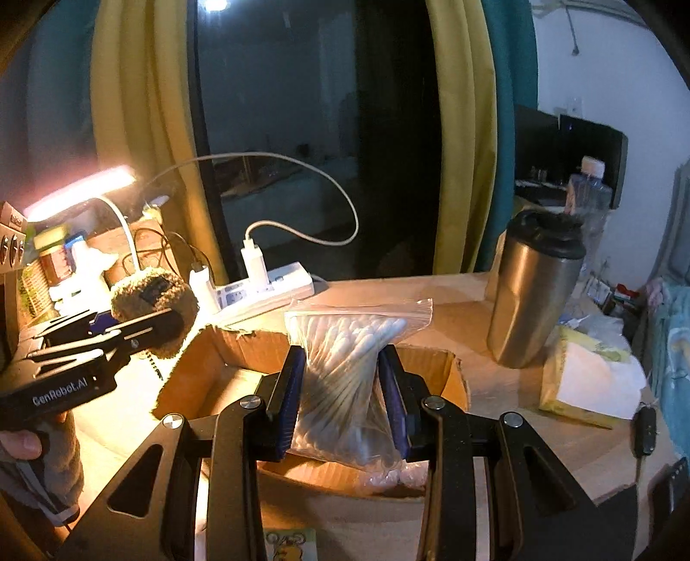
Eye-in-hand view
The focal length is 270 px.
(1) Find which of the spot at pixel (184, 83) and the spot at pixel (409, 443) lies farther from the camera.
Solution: Of the spot at pixel (184, 83) and the spot at pixel (409, 443), the more remote from the camera is the spot at pixel (184, 83).
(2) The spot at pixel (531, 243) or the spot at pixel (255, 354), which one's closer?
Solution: Comparing the spot at pixel (255, 354) with the spot at pixel (531, 243), the nearer to the camera is the spot at pixel (531, 243).
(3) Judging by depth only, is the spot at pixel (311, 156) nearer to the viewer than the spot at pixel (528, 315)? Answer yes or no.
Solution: no
